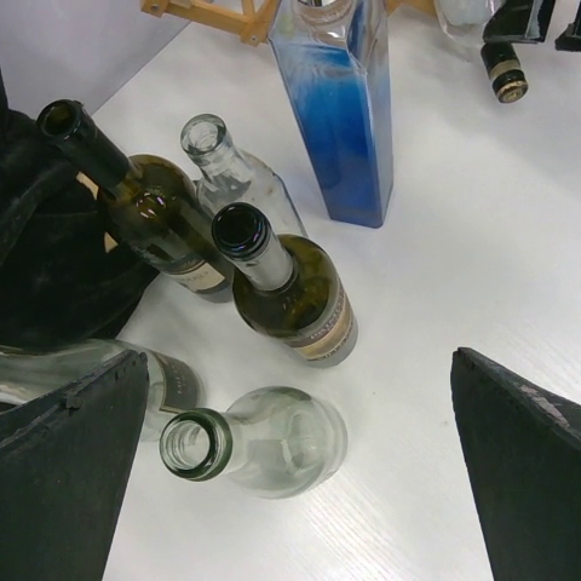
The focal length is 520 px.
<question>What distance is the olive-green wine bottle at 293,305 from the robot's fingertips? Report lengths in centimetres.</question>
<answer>19.4 cm</answer>
